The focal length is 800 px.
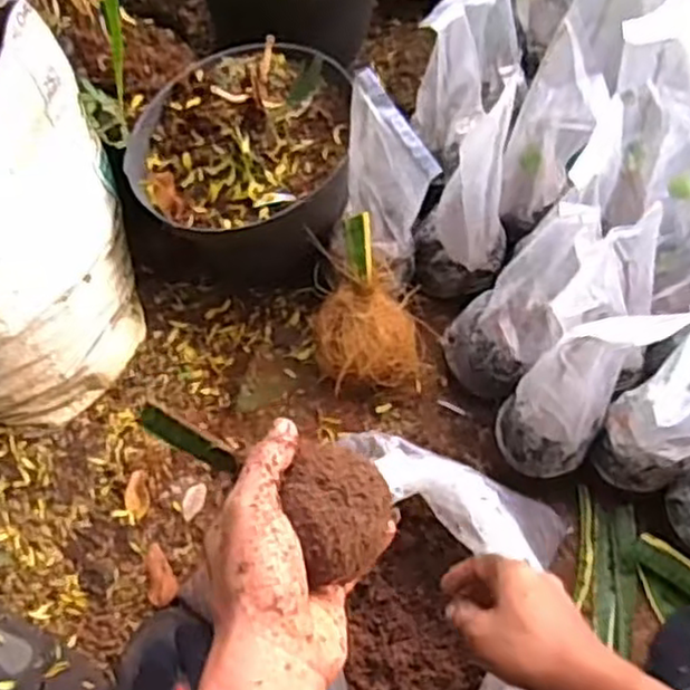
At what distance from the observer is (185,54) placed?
0.927m

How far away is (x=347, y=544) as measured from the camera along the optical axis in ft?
1.230

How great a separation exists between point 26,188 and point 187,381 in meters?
0.246

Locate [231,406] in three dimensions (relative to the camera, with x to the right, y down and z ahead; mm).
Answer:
(-118, 68, 827)

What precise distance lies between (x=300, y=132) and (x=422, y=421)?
320mm

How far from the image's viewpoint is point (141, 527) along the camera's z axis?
77.7 centimetres

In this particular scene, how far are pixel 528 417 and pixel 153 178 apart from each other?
458 mm

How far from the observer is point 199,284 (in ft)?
3.017

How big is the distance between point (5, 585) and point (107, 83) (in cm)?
51.8

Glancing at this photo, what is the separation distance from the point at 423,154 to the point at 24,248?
0.366 meters

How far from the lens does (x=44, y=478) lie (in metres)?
0.797

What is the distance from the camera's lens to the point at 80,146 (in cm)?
81.0

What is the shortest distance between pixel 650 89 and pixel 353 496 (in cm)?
54.7

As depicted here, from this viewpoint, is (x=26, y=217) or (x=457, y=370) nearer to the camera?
(x=26, y=217)

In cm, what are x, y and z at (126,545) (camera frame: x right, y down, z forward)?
(-21.5, 20.0, 76.9)

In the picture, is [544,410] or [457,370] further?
[457,370]

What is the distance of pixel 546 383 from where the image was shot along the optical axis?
0.657 meters

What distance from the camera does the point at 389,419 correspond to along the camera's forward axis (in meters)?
0.813

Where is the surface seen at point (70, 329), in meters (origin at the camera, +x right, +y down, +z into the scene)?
(-0.269, -0.011, 0.790)

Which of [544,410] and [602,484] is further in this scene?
[602,484]

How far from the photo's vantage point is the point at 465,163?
726mm
